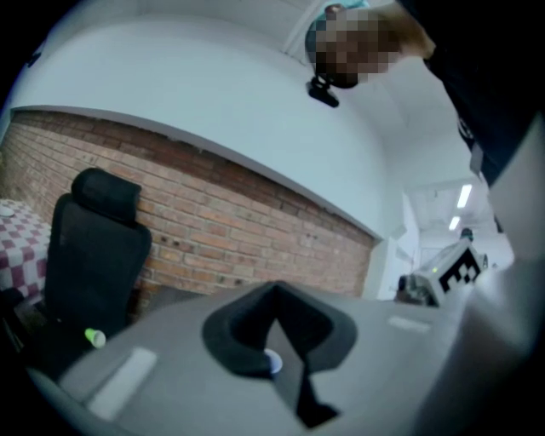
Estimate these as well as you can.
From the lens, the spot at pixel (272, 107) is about 57.2 cm away.
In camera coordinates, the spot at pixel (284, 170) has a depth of 58.6 cm.
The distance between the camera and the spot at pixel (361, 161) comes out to 98.3 cm.
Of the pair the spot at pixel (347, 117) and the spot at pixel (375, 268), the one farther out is the spot at pixel (375, 268).
